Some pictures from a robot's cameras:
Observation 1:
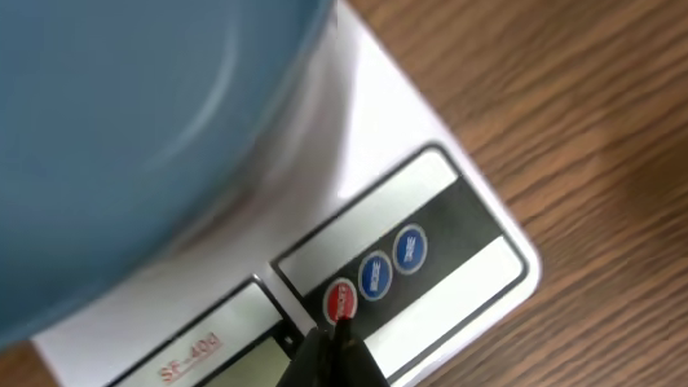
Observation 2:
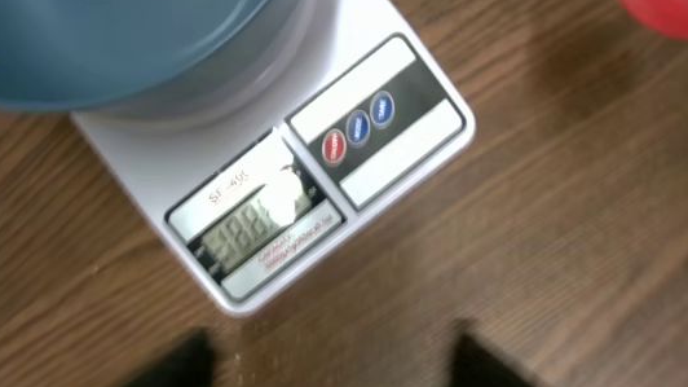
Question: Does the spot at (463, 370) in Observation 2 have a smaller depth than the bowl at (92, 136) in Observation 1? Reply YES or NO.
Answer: YES

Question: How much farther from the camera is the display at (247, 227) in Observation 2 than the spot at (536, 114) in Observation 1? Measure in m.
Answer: 0.035m

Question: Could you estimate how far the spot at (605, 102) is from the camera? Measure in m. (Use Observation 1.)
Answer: approximately 0.160m

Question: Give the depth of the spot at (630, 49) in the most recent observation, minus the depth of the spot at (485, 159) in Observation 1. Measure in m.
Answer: 0.056m

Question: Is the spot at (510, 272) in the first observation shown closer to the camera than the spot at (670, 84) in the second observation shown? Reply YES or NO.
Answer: YES

